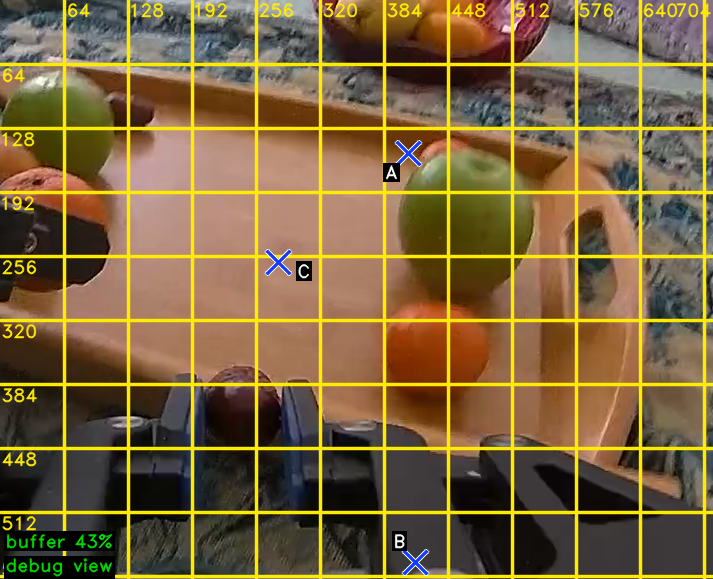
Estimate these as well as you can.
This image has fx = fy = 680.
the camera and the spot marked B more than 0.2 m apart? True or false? False.
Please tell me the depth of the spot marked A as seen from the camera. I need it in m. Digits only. 0.395
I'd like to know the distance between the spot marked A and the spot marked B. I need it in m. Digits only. 0.347
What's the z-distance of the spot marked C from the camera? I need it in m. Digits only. 0.293
